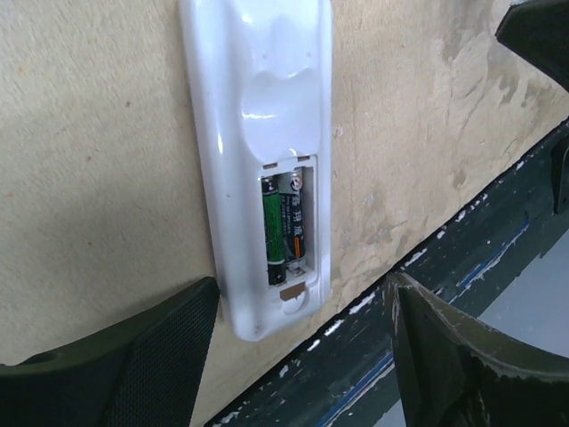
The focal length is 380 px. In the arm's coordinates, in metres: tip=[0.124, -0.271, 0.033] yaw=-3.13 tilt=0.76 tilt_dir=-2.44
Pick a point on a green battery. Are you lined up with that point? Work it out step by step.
Green battery: pixel (272, 200)
Where the gripper would land, going straight down: (292, 268)
Error right in the picture ≈ -0.008 m
Error up in the picture ≈ 0.031 m
Picture right, in the arm's axes = (cos(yaw), sin(yaw)) = (cos(-3.13), sin(-3.13)) = (-1.000, -0.012)
Picture up, in the arm's axes = (-sin(yaw), cos(yaw)) = (0.012, -1.000)
Move = error right * picture right + error up * picture up = -0.008 * (-1.000, -0.012) + 0.031 * (0.012, -1.000) = (0.008, -0.031) m
New position = tip + move = (0.124, -0.271) + (0.008, -0.031) = (0.132, -0.302) m
Length of the move = sqrt(0.008^2 + (-0.031)^2) = 0.032 m
Lined up (within 0.02 m)? 0.032 >= 0.02, so no
